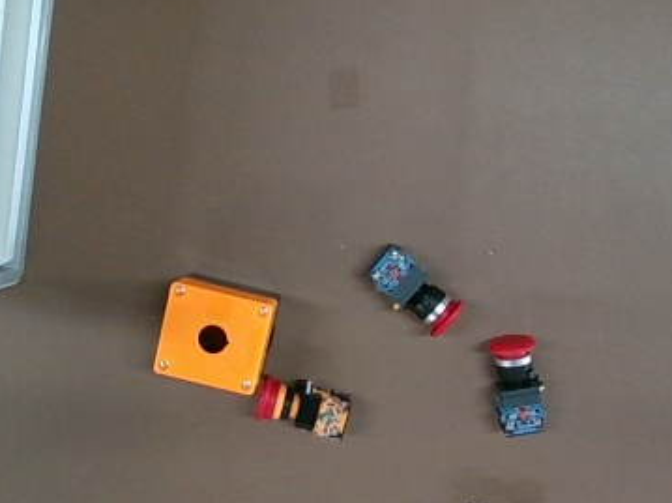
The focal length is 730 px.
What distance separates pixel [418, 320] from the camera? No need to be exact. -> The depth is 59 centimeters.
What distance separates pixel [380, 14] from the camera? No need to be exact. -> The depth is 58 centimeters.
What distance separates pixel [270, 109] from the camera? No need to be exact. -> The depth is 58 centimeters.
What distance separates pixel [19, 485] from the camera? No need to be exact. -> The depth is 61 centimeters.
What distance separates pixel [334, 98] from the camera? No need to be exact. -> The depth is 58 centimeters.
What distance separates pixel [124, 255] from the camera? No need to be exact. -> The depth is 59 centimeters.
